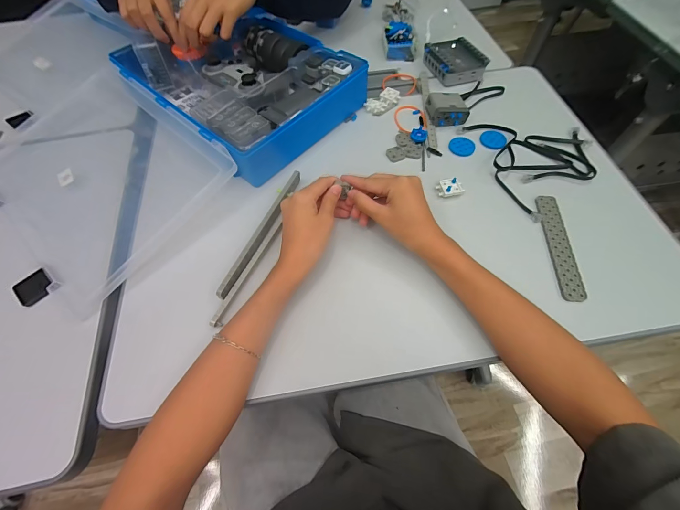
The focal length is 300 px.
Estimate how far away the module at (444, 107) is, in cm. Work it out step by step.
Endpoints: (425, 109), (469, 109)
Actual size ≈ 7.1 cm
Size in pixels = 469 - 425 = 44 px
Depth = focal length · actual size / size in pixels = 300 · 7.1 / 44 = 48.4 cm
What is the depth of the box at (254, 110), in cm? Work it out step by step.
Endpoints: (119, 48), (270, 179)
Actual size ≈ 33.7 cm
Size in pixels = √((270 - 119)² + (179 - 48)²) = 200 px
Depth = focal length · actual size / size in pixels = 300 · 33.7 / 200 = 50.5 cm
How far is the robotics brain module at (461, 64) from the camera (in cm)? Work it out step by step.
Endpoints: (423, 60), (490, 60)
Actual size ≈ 12.2 cm
Size in pixels = 490 - 423 = 67 px
Depth = focal length · actual size / size in pixels = 300 · 12.2 / 67 = 54.6 cm
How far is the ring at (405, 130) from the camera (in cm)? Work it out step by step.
Endpoints: (393, 118), (426, 118)
Actual size ≈ 5.5 cm
Size in pixels = 426 - 393 = 33 px
Depth = focal length · actual size / size in pixels = 300 · 5.5 / 33 = 50.0 cm
